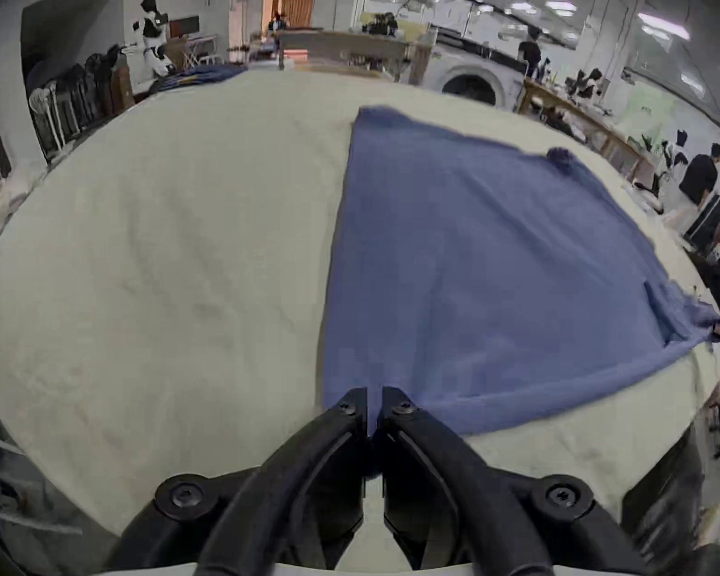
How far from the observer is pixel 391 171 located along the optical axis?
27.5cm

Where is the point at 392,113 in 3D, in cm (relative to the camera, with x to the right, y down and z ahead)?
(5.1, -28.4, 35.9)

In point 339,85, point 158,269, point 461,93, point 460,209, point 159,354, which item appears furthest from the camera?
point 461,93

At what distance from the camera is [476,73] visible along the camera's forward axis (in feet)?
3.268

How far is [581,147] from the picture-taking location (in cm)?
77.3

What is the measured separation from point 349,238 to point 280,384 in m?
0.124

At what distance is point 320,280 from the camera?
182mm

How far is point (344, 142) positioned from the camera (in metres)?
0.321

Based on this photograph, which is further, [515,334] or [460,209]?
[460,209]

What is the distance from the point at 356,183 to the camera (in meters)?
0.254

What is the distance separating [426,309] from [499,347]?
0.061 meters

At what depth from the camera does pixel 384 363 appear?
0.494 feet

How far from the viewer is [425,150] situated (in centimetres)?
31.8

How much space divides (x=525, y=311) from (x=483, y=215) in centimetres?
11.9

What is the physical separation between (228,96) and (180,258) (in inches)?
20.52

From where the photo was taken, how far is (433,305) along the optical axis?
17.8cm

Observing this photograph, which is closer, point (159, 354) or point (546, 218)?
point (159, 354)

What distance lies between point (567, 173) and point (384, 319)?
1.714 ft

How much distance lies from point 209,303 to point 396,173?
0.767 ft

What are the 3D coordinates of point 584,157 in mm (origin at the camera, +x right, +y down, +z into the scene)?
(853, -487, 651)

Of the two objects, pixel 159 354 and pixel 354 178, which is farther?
pixel 354 178

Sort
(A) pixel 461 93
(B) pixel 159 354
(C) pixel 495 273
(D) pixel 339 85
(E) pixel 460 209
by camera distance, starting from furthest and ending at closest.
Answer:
(A) pixel 461 93, (D) pixel 339 85, (E) pixel 460 209, (C) pixel 495 273, (B) pixel 159 354

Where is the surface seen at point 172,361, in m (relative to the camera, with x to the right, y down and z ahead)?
(-0.116, 0.046, 0.130)
